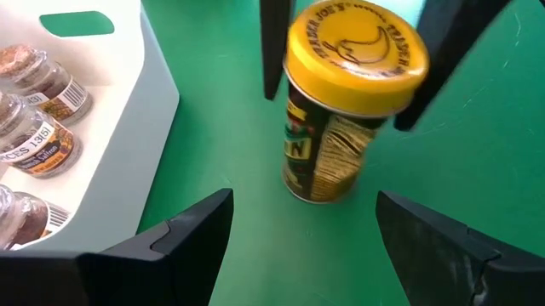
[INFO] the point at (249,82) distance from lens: 23 centimetres
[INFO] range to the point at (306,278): 15 centimetres
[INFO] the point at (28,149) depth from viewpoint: 18 centimetres
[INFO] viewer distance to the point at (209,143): 21 centimetres
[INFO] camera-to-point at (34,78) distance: 19 centimetres
